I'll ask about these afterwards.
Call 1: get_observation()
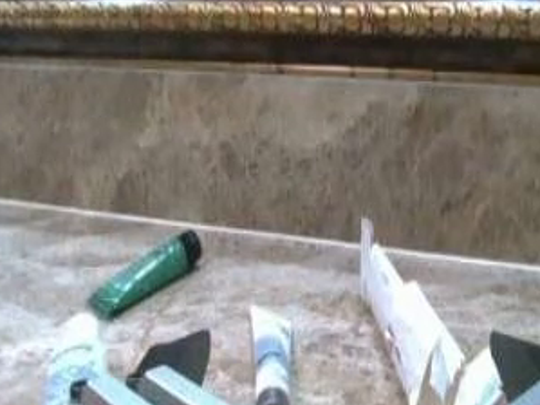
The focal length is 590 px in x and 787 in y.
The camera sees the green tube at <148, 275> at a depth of 0.517 m.
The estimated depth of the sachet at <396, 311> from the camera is 0.412 m.
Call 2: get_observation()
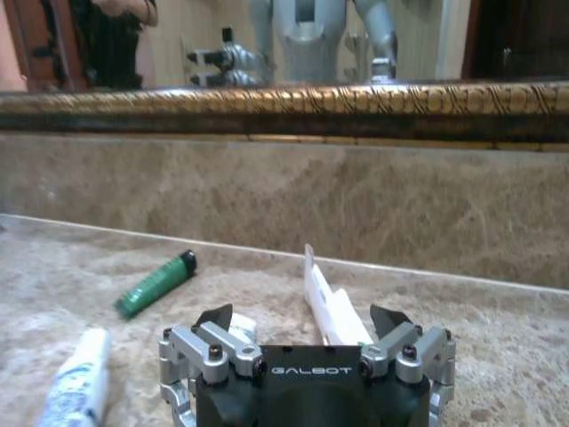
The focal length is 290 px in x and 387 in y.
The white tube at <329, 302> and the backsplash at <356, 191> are 0.137 m apart.
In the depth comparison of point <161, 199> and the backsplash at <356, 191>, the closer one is the backsplash at <356, 191>.
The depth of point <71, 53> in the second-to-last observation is 0.650 m.
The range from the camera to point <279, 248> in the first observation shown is 0.570 m.
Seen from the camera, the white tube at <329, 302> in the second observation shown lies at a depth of 0.280 m.
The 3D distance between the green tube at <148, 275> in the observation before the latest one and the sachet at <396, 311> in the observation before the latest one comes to 0.219 m.
